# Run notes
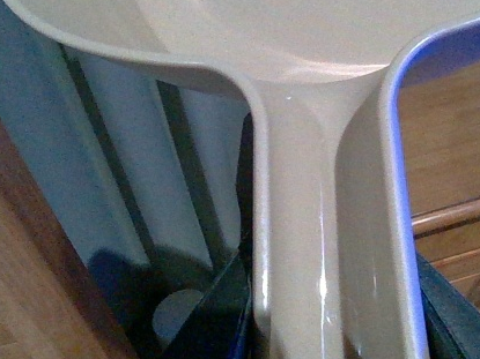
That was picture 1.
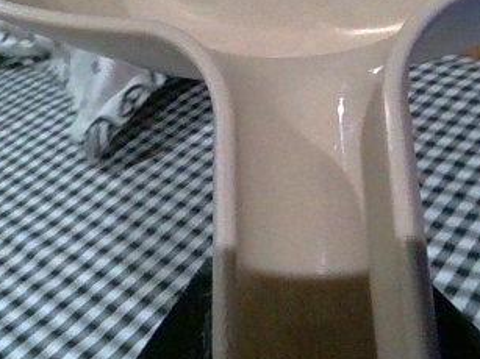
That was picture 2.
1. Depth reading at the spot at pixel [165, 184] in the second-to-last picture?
0.860 m or so.
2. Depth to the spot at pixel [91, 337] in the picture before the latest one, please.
0.456 m.
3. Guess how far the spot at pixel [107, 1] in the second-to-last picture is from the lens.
Roughly 0.179 m.
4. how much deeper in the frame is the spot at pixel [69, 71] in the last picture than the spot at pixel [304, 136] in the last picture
The spot at pixel [69, 71] in the last picture is 0.706 m farther back.
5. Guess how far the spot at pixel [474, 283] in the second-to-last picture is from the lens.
I'd estimate 0.603 m.
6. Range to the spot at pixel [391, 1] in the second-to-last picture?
0.160 m, roughly.
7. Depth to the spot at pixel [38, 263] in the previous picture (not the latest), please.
0.400 m, roughly.
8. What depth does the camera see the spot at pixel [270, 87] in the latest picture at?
Depth: 0.112 m.
